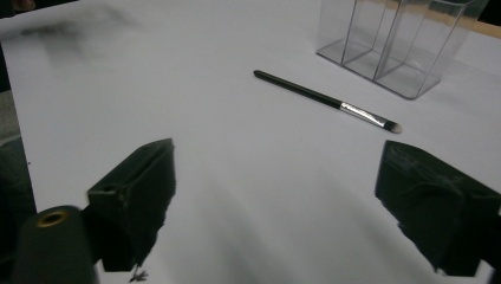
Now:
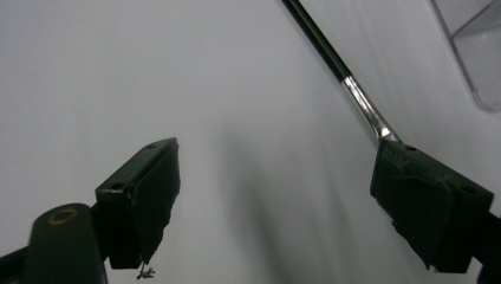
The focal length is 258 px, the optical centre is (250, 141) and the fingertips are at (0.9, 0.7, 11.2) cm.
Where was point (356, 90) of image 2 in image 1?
[352, 108]
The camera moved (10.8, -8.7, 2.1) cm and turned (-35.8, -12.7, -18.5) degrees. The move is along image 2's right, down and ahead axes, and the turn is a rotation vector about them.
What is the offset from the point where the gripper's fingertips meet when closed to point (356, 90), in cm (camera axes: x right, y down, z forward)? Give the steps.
Match in image 1: (352, 108)
Lens distortion: small
Corrected for the turn = (352, 108) rotated by (35.8, 12.7, 18.5) degrees = (517, -48)
Shift in x = 517 − 356 = 161 px
Pixels from centre = 517 − 250 = 267 px
Depth = (focal length × move right − pixels from centre × move ahead) / shift = (258 × 10.8 − 267 × 2.1) / 161 = (2786.4 − 560.7) / 161 = 2225.7 / 161 = 13.8 cm
Right of the camera = (x − centre x) × depth / focal length = (356 − 250) × 13.8 / 258 = 5.7 cm
Down from the camera = (y − centre y) × depth / focal length = (90 − 141) × 13.8 / 258 = -2.7 cm
Offset = (right, down, depth) − fingertips = (5.7, -2.7, 13.8) − (0.9, 0.7, 11.2) = (4.8, -3.4, 2.6) cm
Would closing now pinch that exact spot? no
